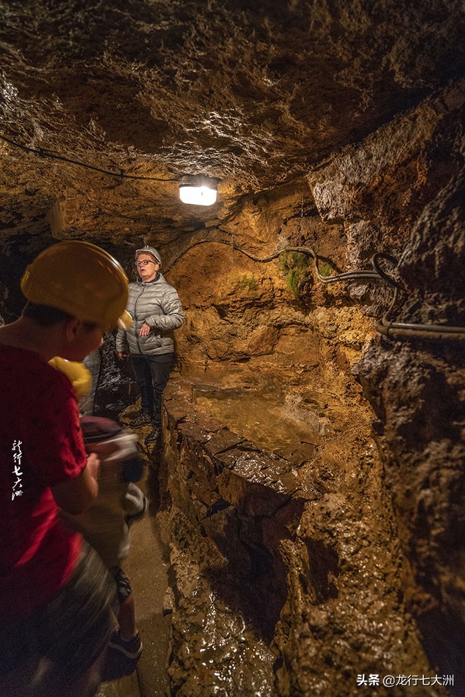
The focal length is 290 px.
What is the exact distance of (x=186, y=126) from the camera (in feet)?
7.16

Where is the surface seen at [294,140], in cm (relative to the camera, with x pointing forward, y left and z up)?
(237, -50, 168)

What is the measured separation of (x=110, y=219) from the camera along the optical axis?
454cm

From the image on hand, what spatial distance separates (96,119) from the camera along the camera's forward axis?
6.91ft

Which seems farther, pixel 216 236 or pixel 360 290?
pixel 216 236

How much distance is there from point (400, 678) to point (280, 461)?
1.37 metres

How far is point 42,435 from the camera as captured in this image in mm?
1093

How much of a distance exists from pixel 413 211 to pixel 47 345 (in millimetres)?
2366

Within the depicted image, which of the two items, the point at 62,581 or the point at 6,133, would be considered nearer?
the point at 62,581

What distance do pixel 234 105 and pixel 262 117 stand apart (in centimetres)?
25

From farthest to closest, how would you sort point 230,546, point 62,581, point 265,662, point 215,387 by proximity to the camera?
1. point 215,387
2. point 230,546
3. point 265,662
4. point 62,581

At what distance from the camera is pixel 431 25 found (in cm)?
136

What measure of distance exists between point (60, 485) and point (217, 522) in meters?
2.04

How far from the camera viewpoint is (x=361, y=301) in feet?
9.29

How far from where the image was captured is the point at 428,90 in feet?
5.70

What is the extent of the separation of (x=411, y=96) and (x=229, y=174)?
6.06 ft

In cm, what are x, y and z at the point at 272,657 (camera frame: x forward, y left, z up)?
(213, -29, -225)

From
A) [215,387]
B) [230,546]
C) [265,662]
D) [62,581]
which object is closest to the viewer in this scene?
[62,581]

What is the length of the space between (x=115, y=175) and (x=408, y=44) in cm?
284

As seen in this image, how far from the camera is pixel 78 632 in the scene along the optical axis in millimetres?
1375

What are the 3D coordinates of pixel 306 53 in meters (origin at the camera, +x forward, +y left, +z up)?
(1.51, -0.38, 1.52)

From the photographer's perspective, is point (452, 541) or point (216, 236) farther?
point (216, 236)

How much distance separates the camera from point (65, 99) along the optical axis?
1.89 metres
